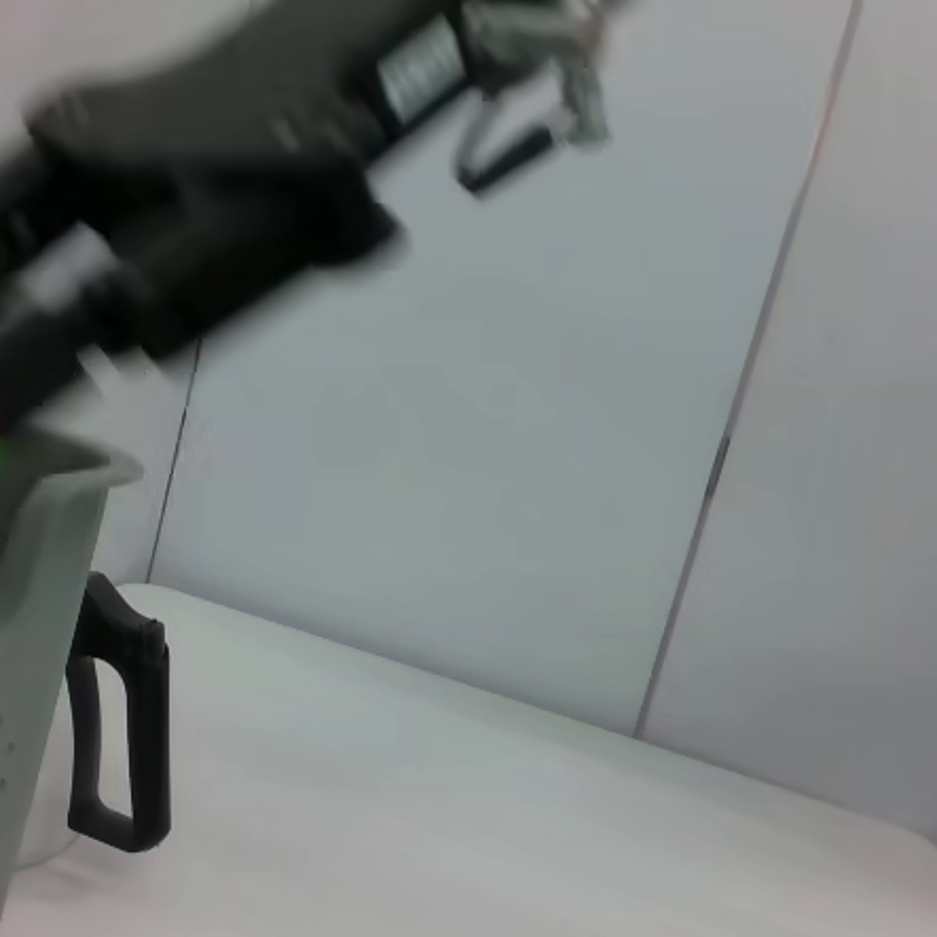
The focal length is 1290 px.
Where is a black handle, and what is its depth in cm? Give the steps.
Position in the image: (115, 635)
Endpoints: (116, 593), (120, 848)
Size in pixels = sqrt((120 - 116)^2 + (848 - 593)^2) = 255 px
Physical size: about 10.3 cm
Distance = focal length * physical size / size in pixels = 1290 * 10.3 / 255 = 52.1 cm
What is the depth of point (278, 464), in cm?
97.8
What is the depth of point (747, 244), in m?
0.867
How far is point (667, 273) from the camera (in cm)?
88.3
